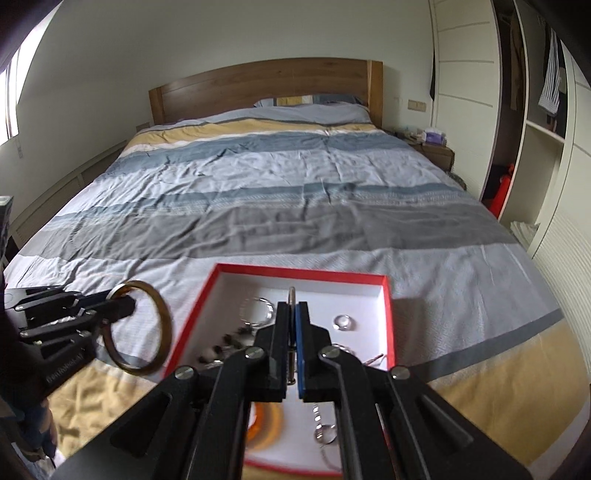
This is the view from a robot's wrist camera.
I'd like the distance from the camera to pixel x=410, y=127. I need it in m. 1.490
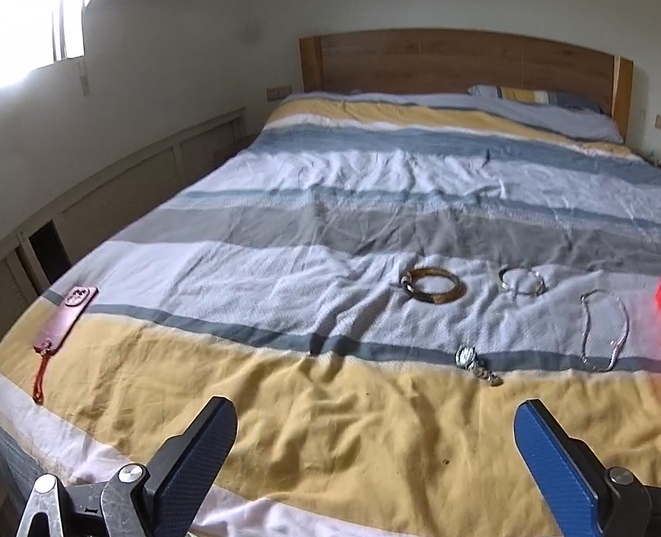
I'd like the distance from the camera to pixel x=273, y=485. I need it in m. 0.247
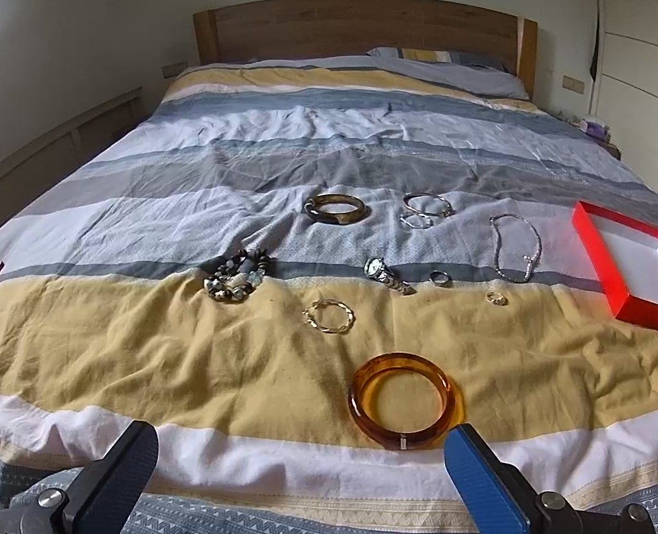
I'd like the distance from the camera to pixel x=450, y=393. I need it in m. 0.227
